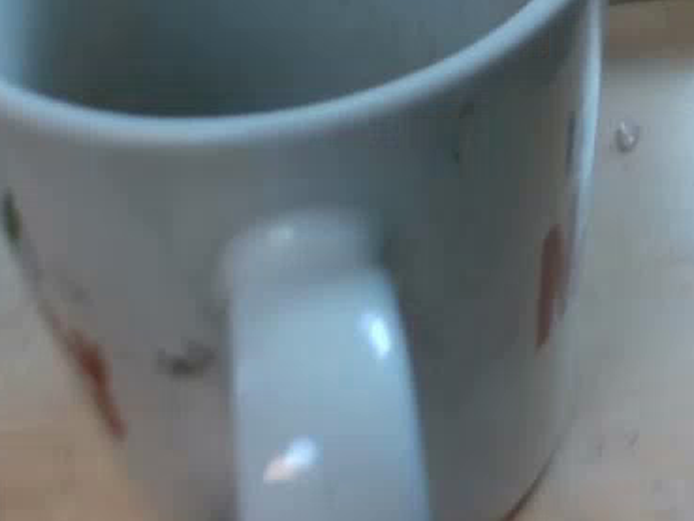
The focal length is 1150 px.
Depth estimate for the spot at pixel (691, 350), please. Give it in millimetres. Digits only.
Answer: 206
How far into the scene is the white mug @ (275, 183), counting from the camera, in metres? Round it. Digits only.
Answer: 0.11
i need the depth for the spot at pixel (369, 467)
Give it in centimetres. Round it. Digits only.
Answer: 9
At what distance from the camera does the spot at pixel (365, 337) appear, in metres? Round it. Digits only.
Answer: 0.10
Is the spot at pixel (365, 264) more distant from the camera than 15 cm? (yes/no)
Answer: no
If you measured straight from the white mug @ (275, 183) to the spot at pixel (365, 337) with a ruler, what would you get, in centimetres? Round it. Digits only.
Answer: 2
